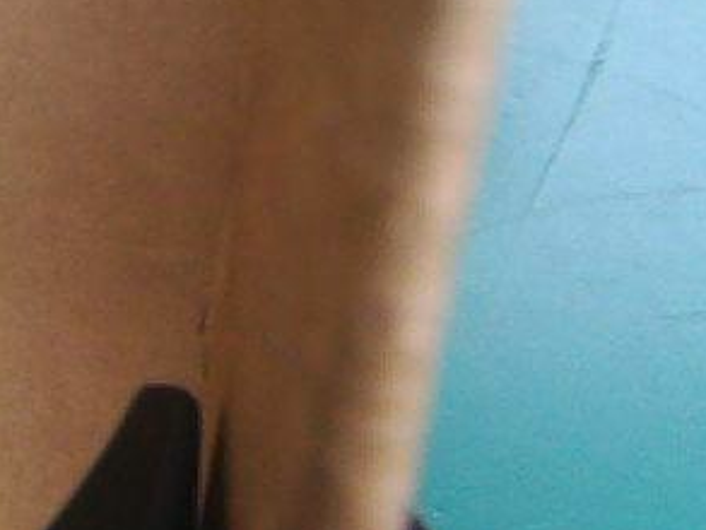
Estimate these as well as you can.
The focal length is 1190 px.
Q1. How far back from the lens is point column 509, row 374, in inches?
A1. It's roughly 8.0 in from the lens.

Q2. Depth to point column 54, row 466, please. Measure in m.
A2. Point column 54, row 466 sits about 0.199 m away.

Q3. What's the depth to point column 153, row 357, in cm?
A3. Around 19.5 cm.

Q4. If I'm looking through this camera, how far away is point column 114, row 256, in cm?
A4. It's 18.9 cm away.

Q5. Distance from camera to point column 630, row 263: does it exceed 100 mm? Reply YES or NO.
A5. YES

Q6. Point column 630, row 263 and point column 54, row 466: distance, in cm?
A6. 10.0 cm or so.

